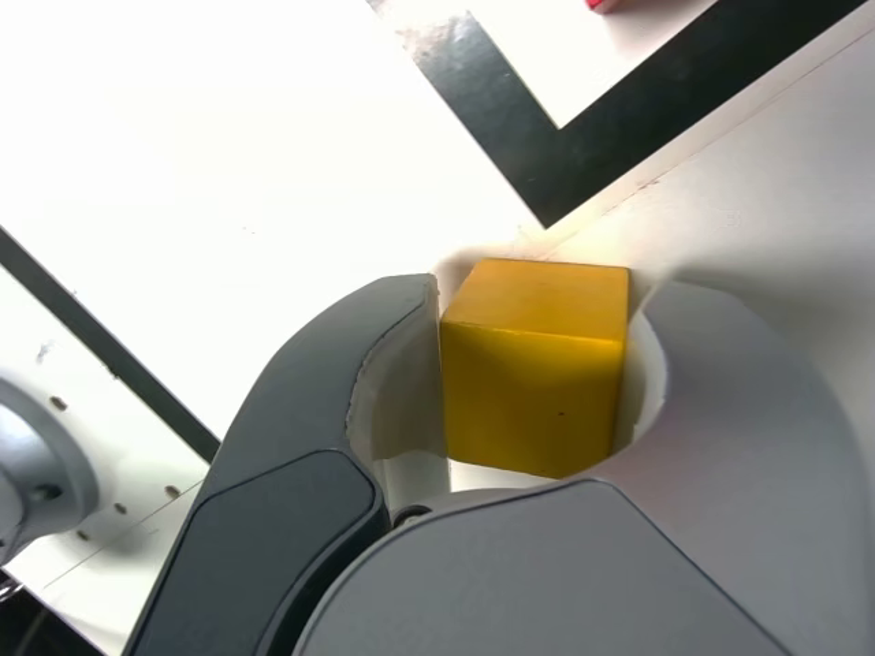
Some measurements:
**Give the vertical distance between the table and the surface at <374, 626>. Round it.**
11 cm

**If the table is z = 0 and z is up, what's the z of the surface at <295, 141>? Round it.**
0 cm

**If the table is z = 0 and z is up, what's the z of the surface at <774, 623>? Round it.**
10 cm

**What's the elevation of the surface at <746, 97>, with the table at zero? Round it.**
0 cm

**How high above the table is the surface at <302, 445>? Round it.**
9 cm

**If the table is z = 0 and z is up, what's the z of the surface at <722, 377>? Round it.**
6 cm

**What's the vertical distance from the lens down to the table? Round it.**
14 cm

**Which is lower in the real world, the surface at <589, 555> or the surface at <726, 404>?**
The surface at <726, 404>

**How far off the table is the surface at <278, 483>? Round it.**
10 cm

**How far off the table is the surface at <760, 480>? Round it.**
8 cm

